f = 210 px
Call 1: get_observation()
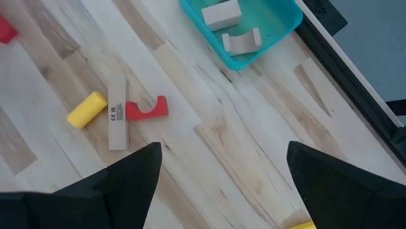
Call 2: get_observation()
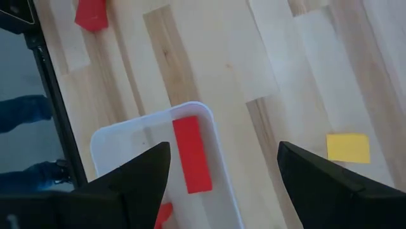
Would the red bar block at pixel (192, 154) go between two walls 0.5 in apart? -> no
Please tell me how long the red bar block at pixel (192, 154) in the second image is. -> approx. 3.7 in
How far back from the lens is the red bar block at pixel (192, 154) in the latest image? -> approx. 10.0 in
